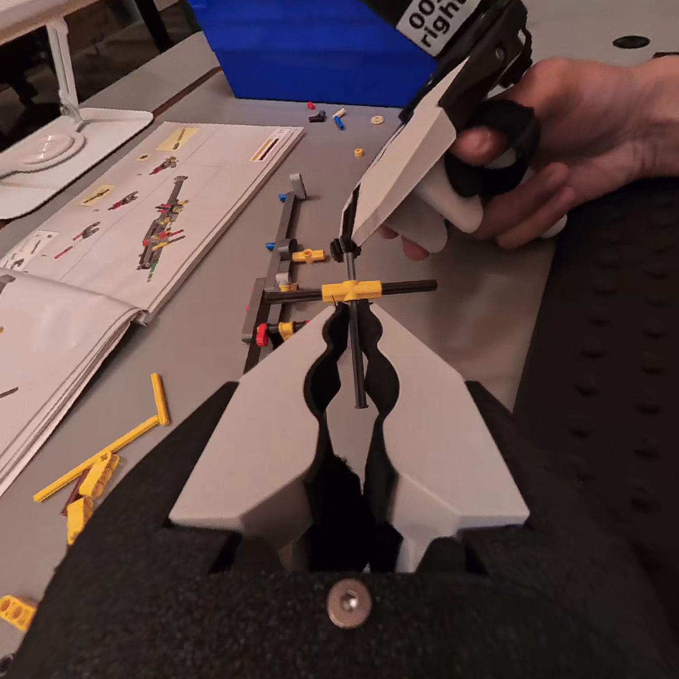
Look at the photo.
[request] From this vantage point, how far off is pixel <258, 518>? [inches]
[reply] 2.5 in.
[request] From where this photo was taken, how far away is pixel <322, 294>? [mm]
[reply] 145 mm.
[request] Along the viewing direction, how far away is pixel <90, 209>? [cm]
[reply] 36.9 cm.
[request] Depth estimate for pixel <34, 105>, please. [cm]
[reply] 205.9 cm.
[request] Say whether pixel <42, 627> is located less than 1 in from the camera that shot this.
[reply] No.
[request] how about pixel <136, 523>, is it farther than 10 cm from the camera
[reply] No.
